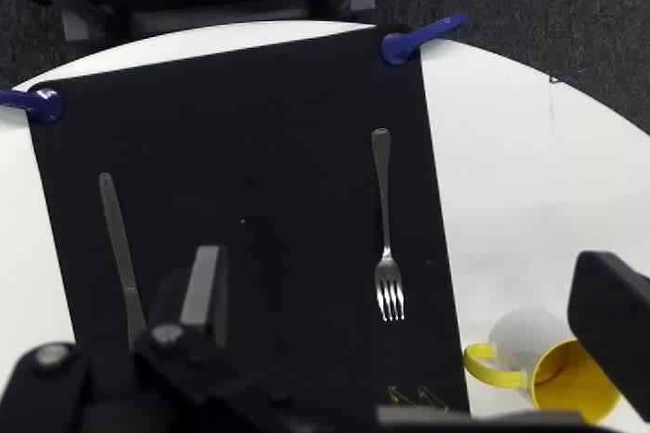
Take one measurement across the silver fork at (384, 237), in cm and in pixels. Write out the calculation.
Physical size ≈ 18.0 cm
Opposite edges: (375, 129), (391, 321)
Apparent size = √((391 − 375)² + (321 − 129)²) = 193 px
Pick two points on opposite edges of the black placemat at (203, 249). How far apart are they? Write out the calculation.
Physical size ≈ 35.3 cm
Opposite edges: (61, 270), (441, 216)
Apparent size = √((441 − 61)² + (270 − 216)²) = 384 px
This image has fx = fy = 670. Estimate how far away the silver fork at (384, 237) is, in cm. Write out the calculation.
Depth = focal length × physical size ÷ apparent size = 670 × 18.0 ÷ 193 = 62.5 cm
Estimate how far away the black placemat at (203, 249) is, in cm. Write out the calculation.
Depth = focal length × physical size ÷ apparent size = 670 × 35.3 ÷ 384 = 61.6 cm
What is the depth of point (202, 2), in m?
1.240
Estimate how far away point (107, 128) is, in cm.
60.6
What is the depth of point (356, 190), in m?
0.619
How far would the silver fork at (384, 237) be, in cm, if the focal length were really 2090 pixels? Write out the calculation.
Depth = focal length × physical size ÷ apparent size = 2090 × 18.0 ÷ 193 = 194.9 cm
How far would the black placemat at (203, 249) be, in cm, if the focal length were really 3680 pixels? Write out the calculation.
Depth = focal length × physical size ÷ apparent size = 3680 × 35.3 ÷ 384 = 338.3 cm
